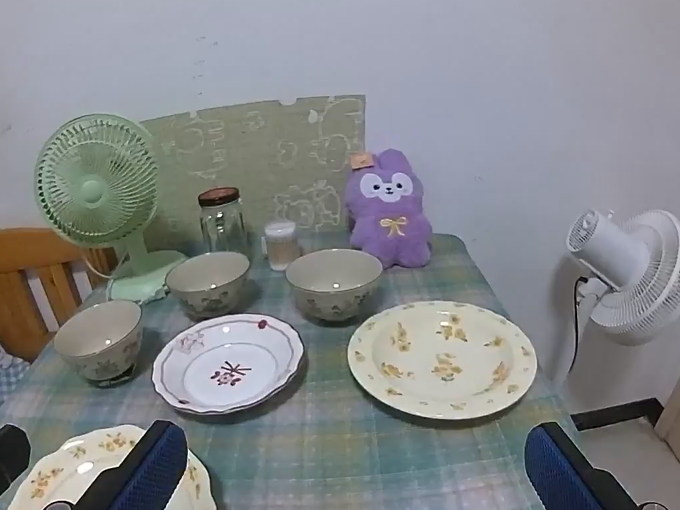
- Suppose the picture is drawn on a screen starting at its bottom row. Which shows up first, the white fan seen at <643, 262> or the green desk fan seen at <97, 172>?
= the white fan
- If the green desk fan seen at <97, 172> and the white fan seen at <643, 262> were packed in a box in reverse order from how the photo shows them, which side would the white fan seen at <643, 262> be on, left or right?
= left
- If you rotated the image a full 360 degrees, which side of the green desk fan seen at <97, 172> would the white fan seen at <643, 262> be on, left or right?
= right
